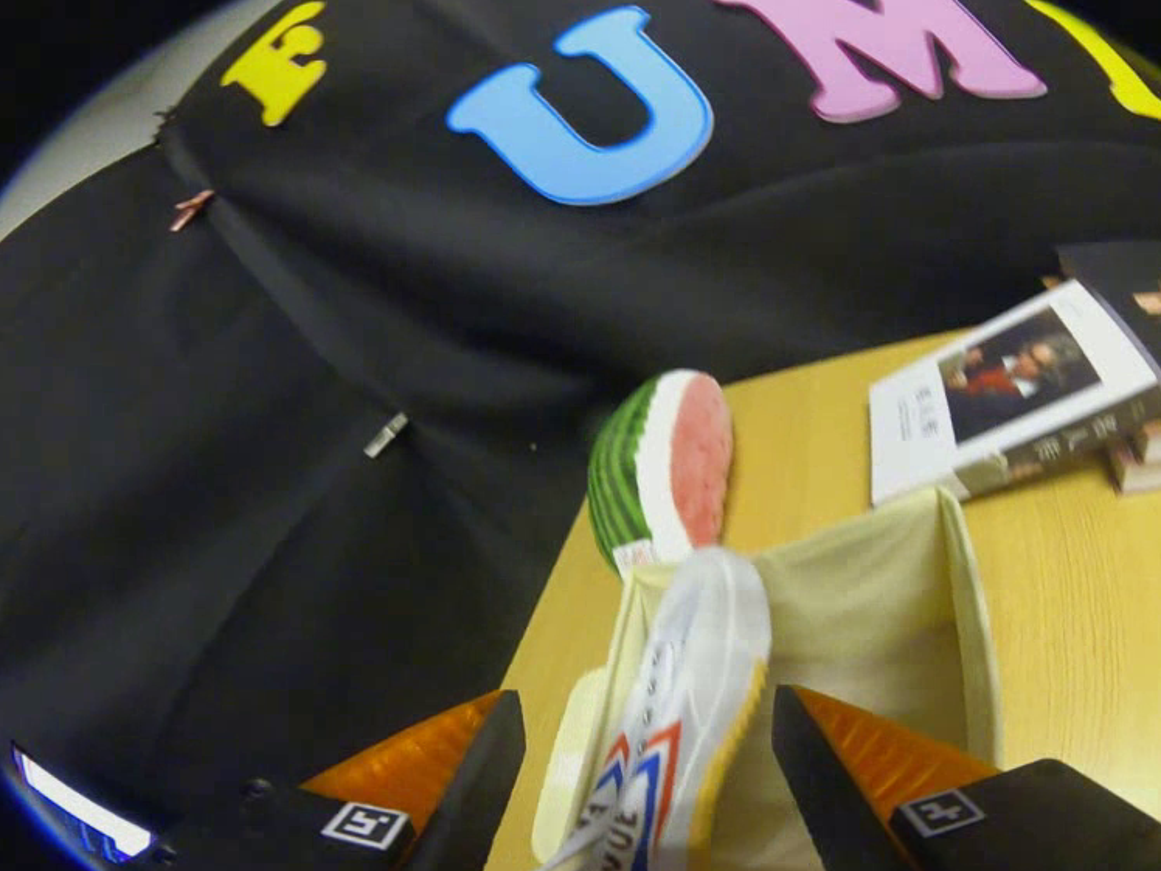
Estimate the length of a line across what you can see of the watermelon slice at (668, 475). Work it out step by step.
True size ≈ 15.0 cm
Opposite edges: (589, 475), (728, 475)
Size in pixels = 728 - 589 = 139 px
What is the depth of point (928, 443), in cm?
39.9
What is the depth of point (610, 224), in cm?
62.9
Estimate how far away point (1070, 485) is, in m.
0.336
